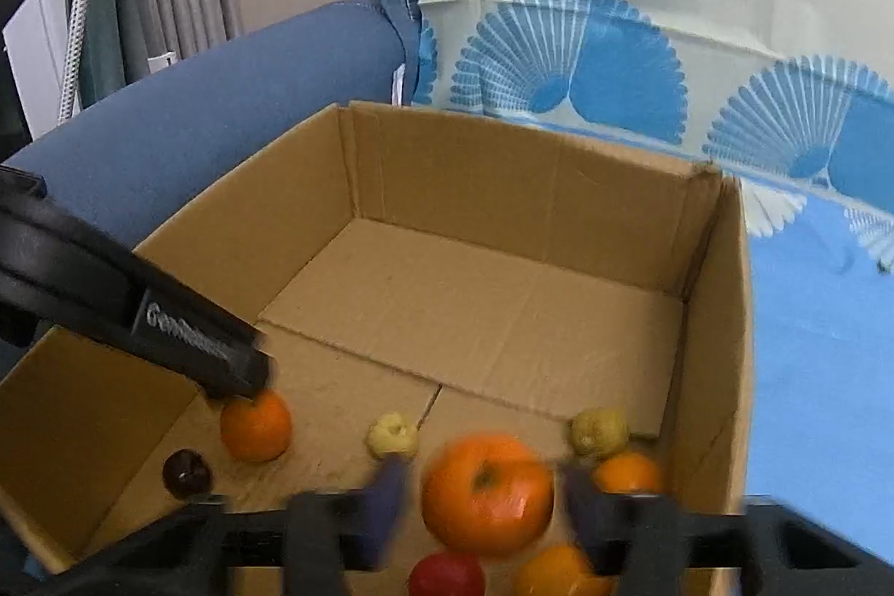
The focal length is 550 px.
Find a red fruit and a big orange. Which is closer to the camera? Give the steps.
Red fruit: pixel (447, 583), depth ~ 20.0 cm
Big orange: pixel (489, 494), depth ~ 11.9 cm
Comparison: 11.9 < 20.0
Closer to the camera: big orange
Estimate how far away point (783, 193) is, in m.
0.477
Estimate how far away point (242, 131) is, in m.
0.364
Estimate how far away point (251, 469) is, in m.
0.261
